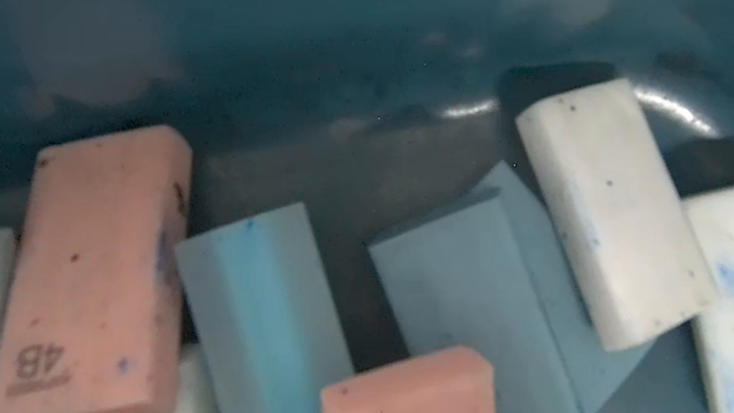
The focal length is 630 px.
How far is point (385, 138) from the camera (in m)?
0.124
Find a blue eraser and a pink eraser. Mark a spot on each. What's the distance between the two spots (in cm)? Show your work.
Blue eraser: pixel (254, 274), depth ≈ 9.7 cm
Pink eraser: pixel (92, 330), depth ≈ 9.2 cm
Gap across the image ≈ 2.3 cm
Depth gap = 9.7 - 9.2 = 0.5 cm
Straight-line distance = √(gap across the image² + depth gap²) = √(2.3² + 0.5²) = 2.4 cm
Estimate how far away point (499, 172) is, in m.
0.119
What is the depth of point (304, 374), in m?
0.097
